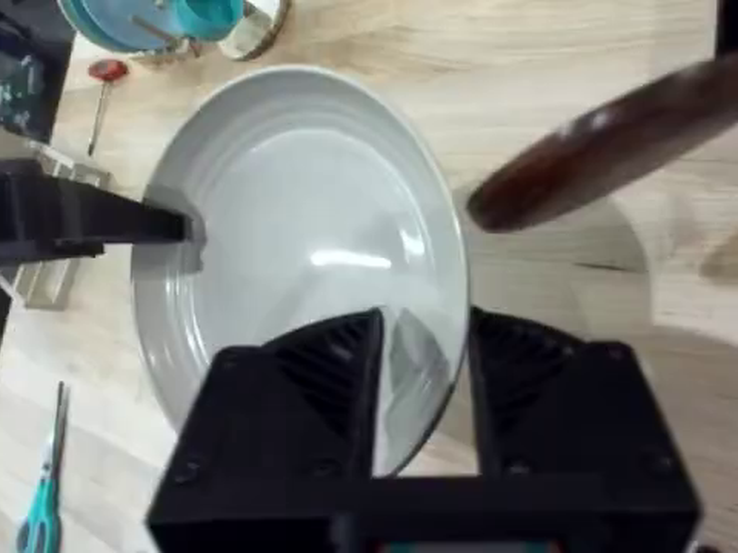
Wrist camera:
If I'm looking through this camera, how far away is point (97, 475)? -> ~62.2cm
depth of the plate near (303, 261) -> ~25.2cm
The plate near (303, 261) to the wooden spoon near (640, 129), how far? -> ~17.2cm
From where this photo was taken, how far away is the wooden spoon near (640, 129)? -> ~10.0cm
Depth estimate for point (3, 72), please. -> ~204.8cm
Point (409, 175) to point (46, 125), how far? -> ~186.9cm
